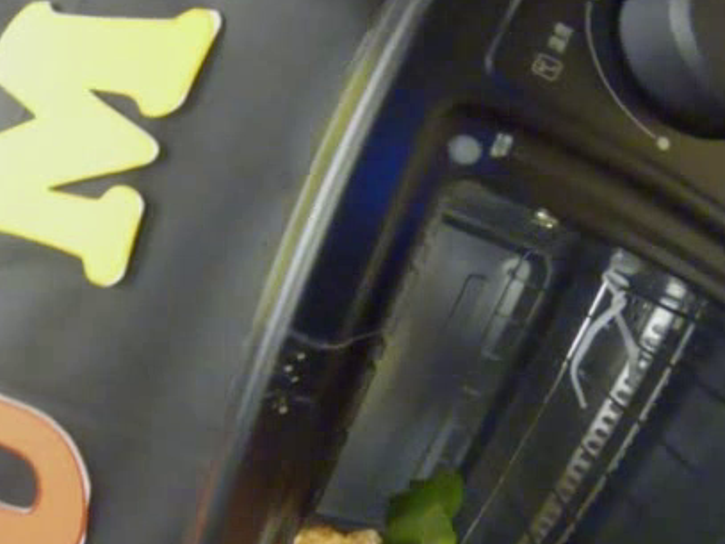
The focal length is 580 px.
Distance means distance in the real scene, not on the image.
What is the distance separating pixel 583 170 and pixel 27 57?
2.316 feet

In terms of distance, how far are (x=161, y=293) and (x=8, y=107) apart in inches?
13.49

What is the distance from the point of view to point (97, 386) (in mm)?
579

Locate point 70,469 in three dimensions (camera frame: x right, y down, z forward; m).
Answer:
(-0.348, 0.240, 0.586)

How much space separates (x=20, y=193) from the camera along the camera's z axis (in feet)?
1.891

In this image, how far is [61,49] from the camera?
56.5 cm

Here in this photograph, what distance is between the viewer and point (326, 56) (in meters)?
0.533

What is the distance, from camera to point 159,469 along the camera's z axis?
58.1 cm

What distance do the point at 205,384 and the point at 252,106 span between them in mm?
322

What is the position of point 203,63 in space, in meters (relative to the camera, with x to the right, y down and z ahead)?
(-0.155, -0.254, 0.545)

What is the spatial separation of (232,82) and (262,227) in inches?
6.84

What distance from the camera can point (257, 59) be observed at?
1.767 ft

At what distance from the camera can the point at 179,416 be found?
576mm

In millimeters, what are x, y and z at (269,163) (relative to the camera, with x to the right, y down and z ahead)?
(-86, -123, 547)

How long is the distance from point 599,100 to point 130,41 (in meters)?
0.607

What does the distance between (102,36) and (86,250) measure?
28.4 centimetres

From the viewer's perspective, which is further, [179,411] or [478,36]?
[179,411]

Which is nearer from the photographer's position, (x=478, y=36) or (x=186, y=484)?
(x=478, y=36)

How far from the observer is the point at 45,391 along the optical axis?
0.582 meters

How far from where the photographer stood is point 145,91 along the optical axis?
55.4 centimetres
